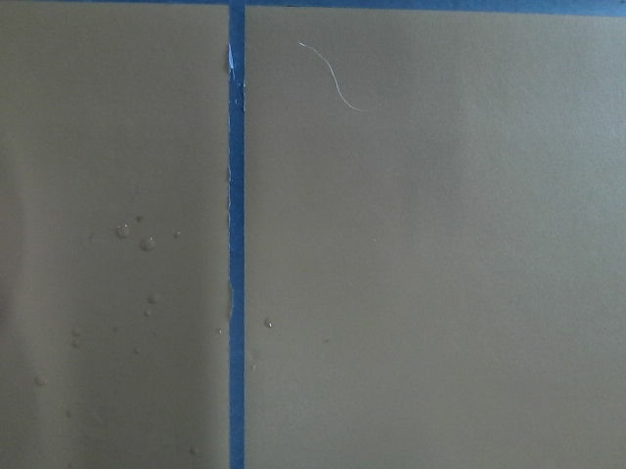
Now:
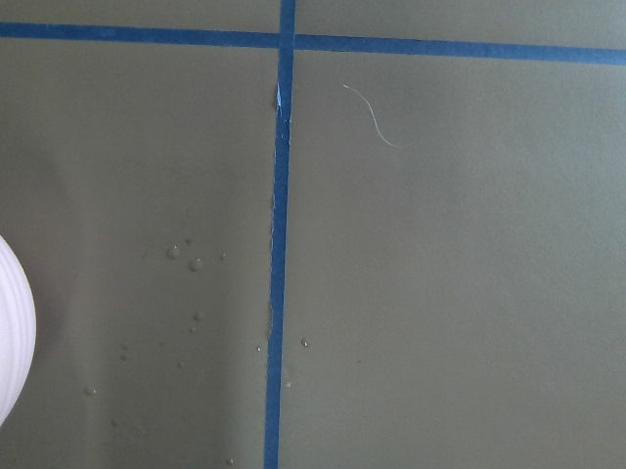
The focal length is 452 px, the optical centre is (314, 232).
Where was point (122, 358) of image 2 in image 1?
[74, 345]
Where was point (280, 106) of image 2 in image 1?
[232, 69]
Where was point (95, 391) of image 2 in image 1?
[46, 381]
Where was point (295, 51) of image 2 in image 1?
[247, 7]
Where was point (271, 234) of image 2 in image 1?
[228, 209]
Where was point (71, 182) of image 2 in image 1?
[8, 157]
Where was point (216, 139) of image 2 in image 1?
[164, 106]
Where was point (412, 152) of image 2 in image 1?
[377, 116]
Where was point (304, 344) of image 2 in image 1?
[268, 325]
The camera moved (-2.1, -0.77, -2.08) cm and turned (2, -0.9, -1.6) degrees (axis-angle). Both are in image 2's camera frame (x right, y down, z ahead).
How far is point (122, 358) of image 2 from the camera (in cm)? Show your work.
Match in image 1: (74, 345)
Lens distortion: small
Without the rotation = (74, 345) rotated by (-2, 0.9, 1.6) degrees = (78, 354)
Disparity in x = 78 − 122 = -44 px
Pixels from centre = 78 − 314 = -236 px
Depth = (focal length × move right − pixels from centre × move ahead) / disparity = (452 × (-2.1) − (-236) × (-2.08)) / (-44) = (-949.2 − 490.88) / (-44) = -1440.08 / (-44) = 32.7 cm
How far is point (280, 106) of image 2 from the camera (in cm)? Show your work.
Match in image 1: (232, 69)
Lens distortion: small
Without the rotation = (232, 69) rotated by (-2, 0.9, 1.6) degrees = (245, 85)
Disparity in x = 245 − 280 = -35 px
Pixels from centre = 245 − 314 = -69 px
Depth = (focal length × move right − pixels from centre × move ahead) / disparity = (452 × (-2.1) − (-69) × (-2.08)) / (-35) = (-949.2 − 143.52) / (-35) = -1092.72 / (-35) = 31.2 cm
